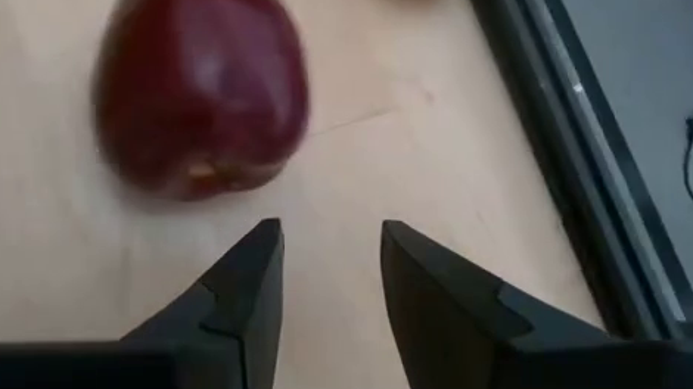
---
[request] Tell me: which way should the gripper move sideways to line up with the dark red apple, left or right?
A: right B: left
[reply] B
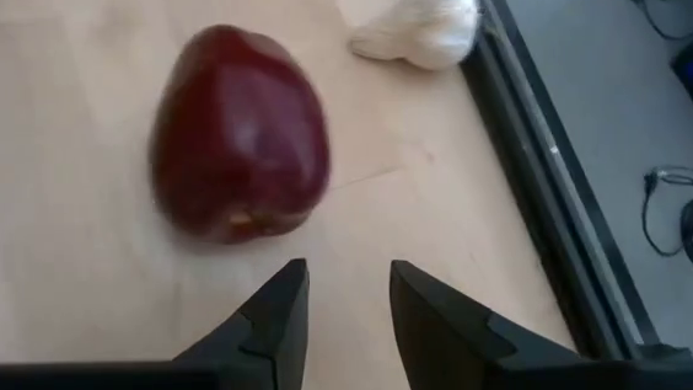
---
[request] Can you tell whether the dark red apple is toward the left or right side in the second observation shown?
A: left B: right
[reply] A
